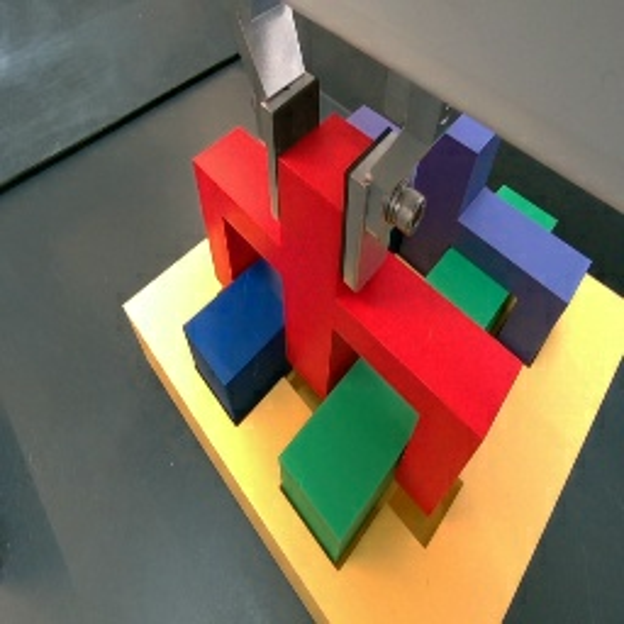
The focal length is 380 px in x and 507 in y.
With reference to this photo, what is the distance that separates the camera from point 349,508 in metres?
0.154

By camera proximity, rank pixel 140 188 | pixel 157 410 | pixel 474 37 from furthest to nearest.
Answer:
pixel 140 188 > pixel 157 410 > pixel 474 37

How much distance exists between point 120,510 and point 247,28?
0.217m

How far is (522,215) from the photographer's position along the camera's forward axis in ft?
0.692

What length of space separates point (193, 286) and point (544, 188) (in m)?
0.291

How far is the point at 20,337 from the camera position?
0.289 m

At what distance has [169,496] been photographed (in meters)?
0.235

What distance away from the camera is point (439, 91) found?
7.2 cm

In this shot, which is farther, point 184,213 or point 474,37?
point 184,213

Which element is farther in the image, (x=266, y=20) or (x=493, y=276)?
(x=493, y=276)

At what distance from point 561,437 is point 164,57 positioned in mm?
467

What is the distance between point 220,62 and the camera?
0.469 meters

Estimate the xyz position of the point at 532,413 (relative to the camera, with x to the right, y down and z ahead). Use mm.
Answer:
(122, 41, 202)

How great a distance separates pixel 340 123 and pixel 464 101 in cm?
7.6

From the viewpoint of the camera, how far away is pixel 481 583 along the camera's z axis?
0.539 feet

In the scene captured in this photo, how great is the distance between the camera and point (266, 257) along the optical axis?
6.65 inches

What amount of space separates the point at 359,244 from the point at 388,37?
52mm

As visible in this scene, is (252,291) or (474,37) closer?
(474,37)

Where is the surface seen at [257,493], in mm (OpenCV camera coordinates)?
(-23, 66, 183)

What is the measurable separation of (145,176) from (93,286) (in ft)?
0.355

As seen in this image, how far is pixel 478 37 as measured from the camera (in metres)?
0.063

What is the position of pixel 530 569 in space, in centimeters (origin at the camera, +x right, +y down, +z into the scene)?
(12.9, 11.1, 21.6)

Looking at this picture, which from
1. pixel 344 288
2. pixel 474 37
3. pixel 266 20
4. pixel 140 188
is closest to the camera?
pixel 474 37
